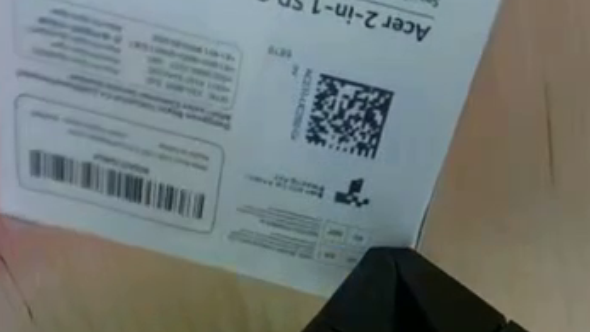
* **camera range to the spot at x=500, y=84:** 9.9cm.
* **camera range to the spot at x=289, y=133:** 10.0cm.
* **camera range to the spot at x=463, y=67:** 9.1cm.
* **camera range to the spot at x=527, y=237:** 10.7cm.
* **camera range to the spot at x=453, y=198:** 10.9cm.
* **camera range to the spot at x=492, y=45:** 9.7cm.
